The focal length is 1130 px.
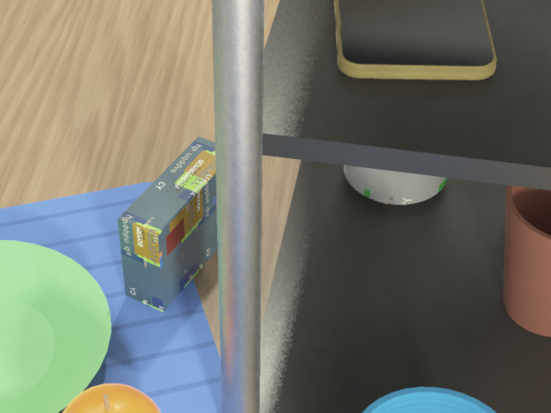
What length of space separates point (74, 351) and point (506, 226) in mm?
267

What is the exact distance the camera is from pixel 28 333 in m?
0.696

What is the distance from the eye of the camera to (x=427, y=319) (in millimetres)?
700

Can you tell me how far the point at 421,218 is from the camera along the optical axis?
0.767 metres

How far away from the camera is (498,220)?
0.766 m

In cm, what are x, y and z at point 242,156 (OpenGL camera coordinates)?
(-1.5, 2.2, -50.4)

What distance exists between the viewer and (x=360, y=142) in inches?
19.76

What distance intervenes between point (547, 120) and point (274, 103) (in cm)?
12.5

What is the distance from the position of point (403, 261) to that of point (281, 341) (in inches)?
4.15

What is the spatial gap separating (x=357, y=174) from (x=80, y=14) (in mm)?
333

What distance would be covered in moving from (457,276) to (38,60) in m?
0.399

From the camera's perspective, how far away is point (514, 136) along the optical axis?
50.7 cm

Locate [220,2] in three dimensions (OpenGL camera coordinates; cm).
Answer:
(-2.2, 8.1, -45.2)

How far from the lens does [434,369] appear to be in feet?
2.198

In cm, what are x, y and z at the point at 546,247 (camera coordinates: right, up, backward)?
(15.1, -2.3, -63.3)

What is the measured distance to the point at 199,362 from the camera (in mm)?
687

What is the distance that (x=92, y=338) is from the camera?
67.9cm
